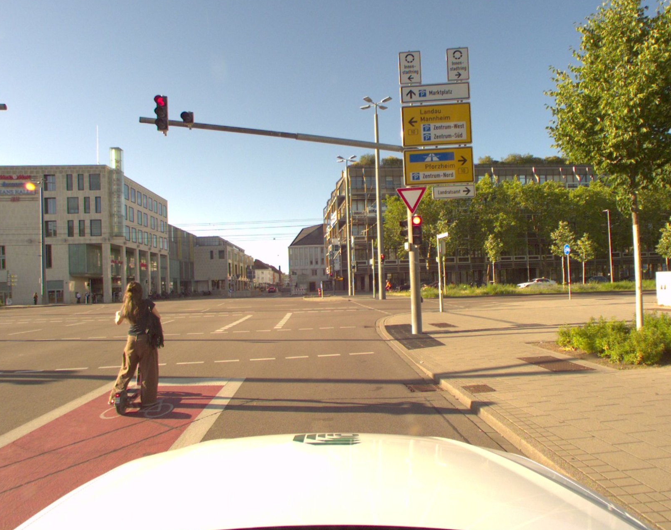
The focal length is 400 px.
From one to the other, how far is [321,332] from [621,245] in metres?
65.4

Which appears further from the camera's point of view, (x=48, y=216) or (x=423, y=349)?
(x=48, y=216)

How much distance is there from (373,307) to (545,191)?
47.1m

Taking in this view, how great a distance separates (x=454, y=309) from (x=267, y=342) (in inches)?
471

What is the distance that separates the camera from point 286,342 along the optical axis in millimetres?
10143

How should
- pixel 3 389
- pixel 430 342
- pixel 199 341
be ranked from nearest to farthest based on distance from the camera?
pixel 3 389, pixel 430 342, pixel 199 341

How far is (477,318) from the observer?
567 inches

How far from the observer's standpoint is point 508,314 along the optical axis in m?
15.3

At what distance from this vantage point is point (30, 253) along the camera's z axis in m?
59.1

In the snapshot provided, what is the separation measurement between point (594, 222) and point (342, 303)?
50.3 meters

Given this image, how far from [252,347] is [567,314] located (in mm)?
11532

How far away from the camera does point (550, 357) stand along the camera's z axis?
23.2 ft

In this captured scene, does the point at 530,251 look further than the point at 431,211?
Yes

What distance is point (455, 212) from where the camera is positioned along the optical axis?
6807 cm

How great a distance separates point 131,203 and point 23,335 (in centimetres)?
6396

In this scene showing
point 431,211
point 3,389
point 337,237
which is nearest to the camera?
point 3,389

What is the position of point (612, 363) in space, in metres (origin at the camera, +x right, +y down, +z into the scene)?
(4.35, 1.54, 6.44)

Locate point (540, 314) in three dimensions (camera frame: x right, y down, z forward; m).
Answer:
(7.60, 1.82, 15.21)

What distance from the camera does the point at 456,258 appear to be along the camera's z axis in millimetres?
68002

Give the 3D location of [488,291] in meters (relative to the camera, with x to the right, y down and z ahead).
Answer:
(11.41, 2.04, 30.46)

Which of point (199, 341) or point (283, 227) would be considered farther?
point (283, 227)

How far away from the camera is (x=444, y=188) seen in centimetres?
1129

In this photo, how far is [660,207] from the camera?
216 ft
